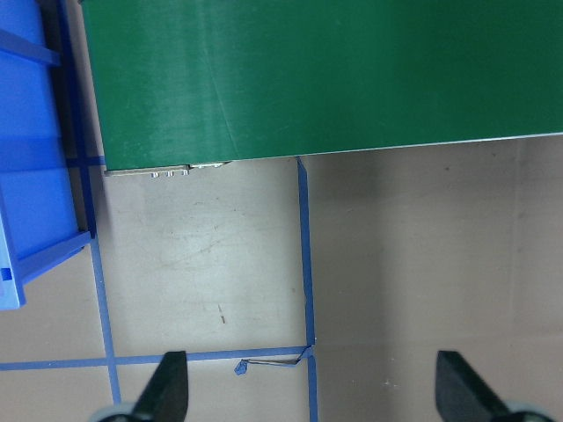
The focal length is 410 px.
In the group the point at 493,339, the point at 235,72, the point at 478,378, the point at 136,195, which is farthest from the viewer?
the point at 493,339

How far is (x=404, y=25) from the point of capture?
357 mm

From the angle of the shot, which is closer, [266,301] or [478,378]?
[478,378]

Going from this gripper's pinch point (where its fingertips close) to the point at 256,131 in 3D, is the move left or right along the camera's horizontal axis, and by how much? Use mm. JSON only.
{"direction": "left", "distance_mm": 38}

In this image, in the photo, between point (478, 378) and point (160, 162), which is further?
point (160, 162)

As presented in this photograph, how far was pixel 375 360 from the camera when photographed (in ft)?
1.60

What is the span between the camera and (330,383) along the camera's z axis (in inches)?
19.35

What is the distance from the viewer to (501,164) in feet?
1.47

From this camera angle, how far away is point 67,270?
0.46 meters

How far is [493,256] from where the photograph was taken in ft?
1.53

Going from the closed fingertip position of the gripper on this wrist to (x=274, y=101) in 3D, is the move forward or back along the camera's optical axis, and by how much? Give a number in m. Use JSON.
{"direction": "forward", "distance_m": 0.205}

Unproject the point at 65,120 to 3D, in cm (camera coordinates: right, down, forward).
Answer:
(-23.5, -9.6, 43.4)

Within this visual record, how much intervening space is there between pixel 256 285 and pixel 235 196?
0.11 metres

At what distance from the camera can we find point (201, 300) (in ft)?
1.55

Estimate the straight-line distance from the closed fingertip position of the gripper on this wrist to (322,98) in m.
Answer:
0.26

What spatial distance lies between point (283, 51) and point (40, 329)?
1.367 ft

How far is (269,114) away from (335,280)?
0.683 feet

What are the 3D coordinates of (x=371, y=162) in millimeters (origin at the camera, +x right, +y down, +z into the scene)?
(94, -53, 445)

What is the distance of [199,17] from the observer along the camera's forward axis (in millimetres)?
353

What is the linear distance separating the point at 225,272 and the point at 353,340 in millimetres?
171

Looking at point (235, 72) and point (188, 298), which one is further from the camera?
point (188, 298)

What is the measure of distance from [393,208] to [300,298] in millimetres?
148

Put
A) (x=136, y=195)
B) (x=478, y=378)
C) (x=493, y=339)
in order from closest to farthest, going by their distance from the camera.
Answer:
1. (x=478, y=378)
2. (x=136, y=195)
3. (x=493, y=339)

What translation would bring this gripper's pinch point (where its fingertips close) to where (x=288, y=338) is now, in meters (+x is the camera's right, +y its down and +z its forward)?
(-0.008, 0.094, 0.321)

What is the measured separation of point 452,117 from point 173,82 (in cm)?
25.3

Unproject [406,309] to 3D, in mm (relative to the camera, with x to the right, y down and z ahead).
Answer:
(142, 116, 476)

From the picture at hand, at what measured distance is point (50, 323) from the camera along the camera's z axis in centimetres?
47.5
